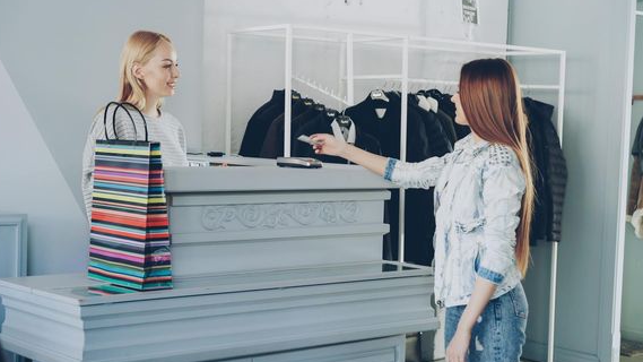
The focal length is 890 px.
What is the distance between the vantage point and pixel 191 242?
6.78 ft

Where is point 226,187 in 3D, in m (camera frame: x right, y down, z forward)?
(-0.23, 0.01, 2.12)

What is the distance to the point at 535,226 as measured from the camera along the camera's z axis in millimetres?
4873

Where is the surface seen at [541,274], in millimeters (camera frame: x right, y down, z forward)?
(1300, 550, 5259)

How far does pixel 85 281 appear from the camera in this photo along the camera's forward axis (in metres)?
2.03

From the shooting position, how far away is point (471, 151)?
92.6 inches

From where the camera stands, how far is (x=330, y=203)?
92.7 inches

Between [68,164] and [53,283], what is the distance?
4.57 feet

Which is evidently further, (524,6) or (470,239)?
(524,6)

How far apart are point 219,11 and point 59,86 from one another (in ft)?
4.00

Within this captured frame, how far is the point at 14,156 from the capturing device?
3195mm

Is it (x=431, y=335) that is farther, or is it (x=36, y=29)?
(x=431, y=335)

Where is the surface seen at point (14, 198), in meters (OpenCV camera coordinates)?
(-1.11, 0.06, 3.20)

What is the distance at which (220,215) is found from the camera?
7.00 feet

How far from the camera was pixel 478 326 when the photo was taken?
7.56 ft

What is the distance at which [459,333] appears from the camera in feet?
7.41

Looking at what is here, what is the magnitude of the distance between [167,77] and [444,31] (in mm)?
2870

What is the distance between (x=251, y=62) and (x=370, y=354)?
2.40m

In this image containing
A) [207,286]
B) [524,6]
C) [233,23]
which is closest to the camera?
[207,286]

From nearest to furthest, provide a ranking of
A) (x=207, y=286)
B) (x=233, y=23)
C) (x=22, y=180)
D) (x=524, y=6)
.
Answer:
(x=207, y=286), (x=22, y=180), (x=233, y=23), (x=524, y=6)

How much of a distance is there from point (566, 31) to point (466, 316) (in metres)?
3.41

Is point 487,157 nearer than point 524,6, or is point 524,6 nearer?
point 487,157

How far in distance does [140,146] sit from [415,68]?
3512mm
